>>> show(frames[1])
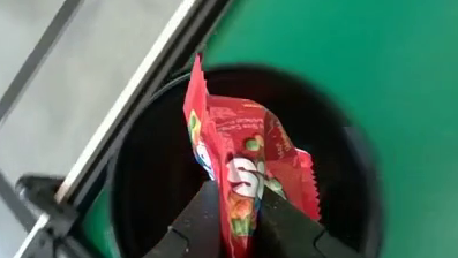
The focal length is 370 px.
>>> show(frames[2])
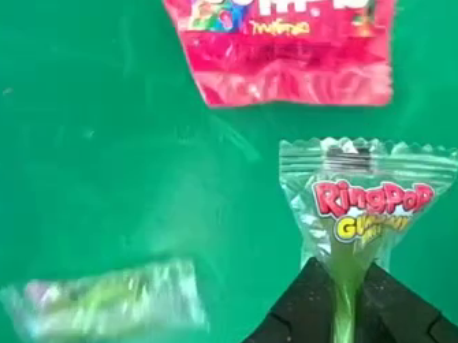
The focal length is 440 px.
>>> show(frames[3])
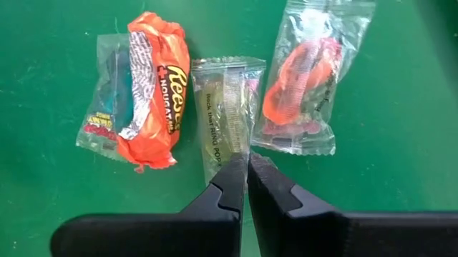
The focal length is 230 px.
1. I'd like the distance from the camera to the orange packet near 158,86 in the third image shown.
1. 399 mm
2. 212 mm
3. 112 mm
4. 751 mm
3
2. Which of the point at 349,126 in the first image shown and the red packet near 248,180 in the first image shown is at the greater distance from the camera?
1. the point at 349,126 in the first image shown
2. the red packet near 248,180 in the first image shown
1
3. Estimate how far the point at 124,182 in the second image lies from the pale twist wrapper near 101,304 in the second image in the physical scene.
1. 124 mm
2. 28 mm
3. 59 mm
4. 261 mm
3
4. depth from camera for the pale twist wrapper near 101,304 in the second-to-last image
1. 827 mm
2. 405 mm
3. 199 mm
3
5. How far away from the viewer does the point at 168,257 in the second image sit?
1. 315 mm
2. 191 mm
2
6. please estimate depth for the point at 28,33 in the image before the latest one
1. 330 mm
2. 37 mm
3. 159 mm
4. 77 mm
3
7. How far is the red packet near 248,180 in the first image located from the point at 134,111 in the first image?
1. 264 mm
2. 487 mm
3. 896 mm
1
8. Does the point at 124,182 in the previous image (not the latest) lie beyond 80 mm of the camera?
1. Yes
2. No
1
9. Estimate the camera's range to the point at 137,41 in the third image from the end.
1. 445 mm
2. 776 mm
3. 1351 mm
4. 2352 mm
3
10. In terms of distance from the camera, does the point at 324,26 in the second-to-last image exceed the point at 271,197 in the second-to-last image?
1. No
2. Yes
1
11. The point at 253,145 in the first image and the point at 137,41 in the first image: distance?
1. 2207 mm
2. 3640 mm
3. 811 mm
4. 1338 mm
4
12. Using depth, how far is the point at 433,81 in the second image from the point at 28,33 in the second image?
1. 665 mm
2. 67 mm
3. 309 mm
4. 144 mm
4
